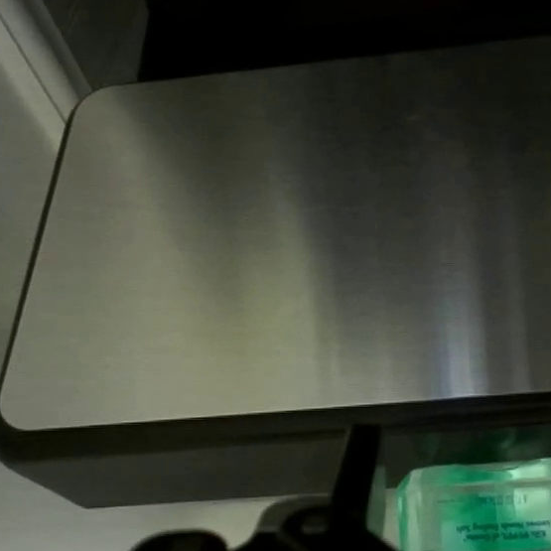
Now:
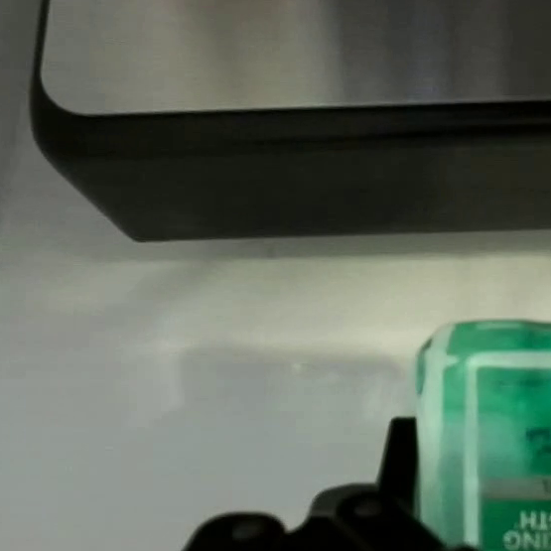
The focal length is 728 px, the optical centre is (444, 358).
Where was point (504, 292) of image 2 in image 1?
hidden
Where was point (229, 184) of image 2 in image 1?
[152, 472]
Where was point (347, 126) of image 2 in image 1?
[234, 432]
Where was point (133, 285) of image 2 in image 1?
[103, 533]
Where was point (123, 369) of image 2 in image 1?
out of view
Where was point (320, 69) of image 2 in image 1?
[216, 388]
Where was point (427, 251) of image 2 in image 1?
hidden
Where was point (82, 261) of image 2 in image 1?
[63, 513]
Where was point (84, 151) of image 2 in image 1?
[39, 455]
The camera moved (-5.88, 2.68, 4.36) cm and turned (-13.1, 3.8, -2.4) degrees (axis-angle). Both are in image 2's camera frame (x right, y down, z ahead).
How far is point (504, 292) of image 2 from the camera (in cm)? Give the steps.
Match in image 1: hidden, so can't triangulate
Estimated depth ~ 29.4 cm
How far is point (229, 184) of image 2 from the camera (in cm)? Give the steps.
Match in image 1: (152, 472)
Lens distortion: small
Without the rotation = (152, 472) rotated by (13.1, -3.8, 2.4) degrees = (96, 292)
Shift in x = 96 - 229 = -133 px
Pixels from centre = 96 - 444 = -348 px
Depth = (focal length * move right - pixels from centre * move ahead) / shift = (728 * (-5.88) - (-348) * 4.36) / (-133) = (-4280.64 - (-1517.28)) / (-133) = -2763.36 / (-133) = 20.8 cm
